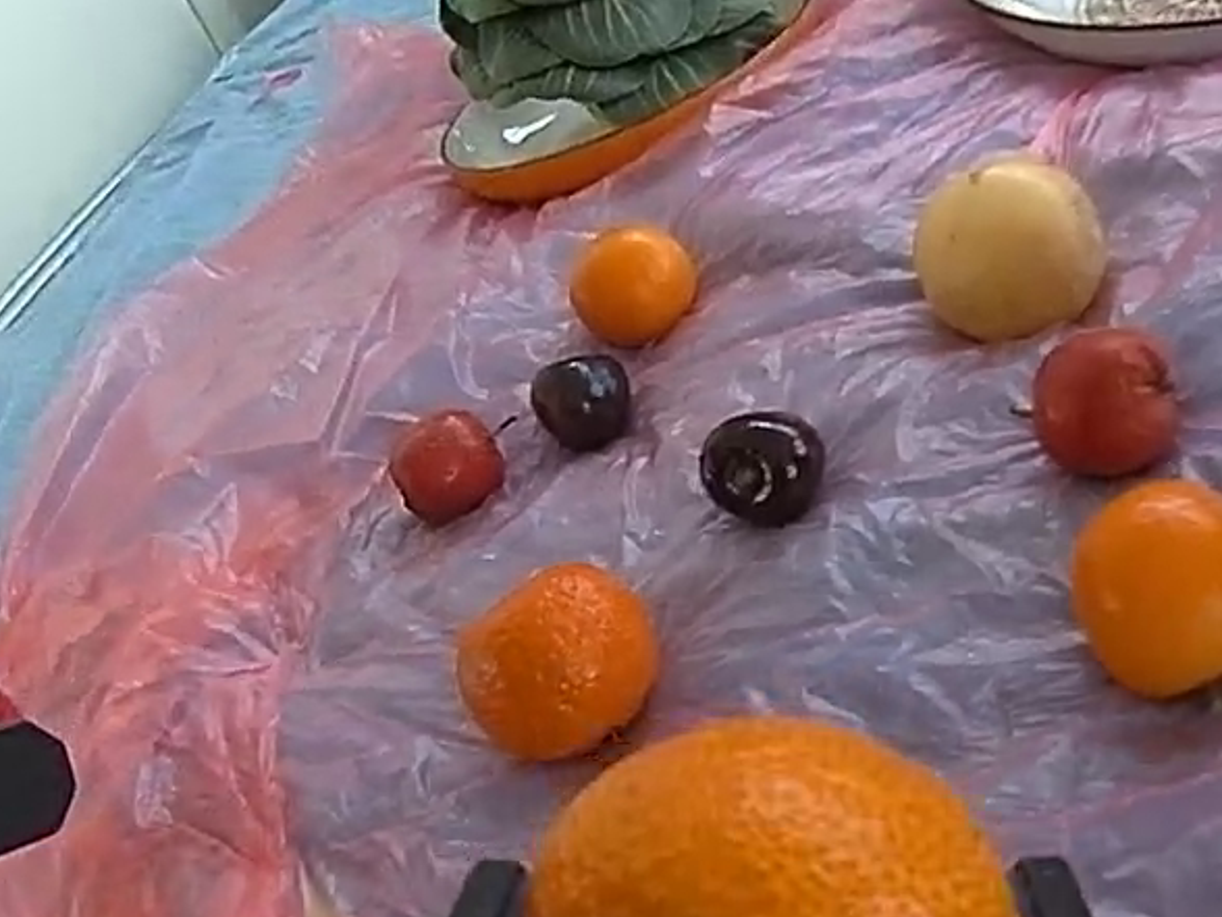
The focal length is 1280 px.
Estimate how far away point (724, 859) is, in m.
0.095
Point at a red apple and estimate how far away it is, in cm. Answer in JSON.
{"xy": [1108, 416], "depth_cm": 27.0}
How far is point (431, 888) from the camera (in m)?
0.266
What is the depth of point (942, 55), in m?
0.443
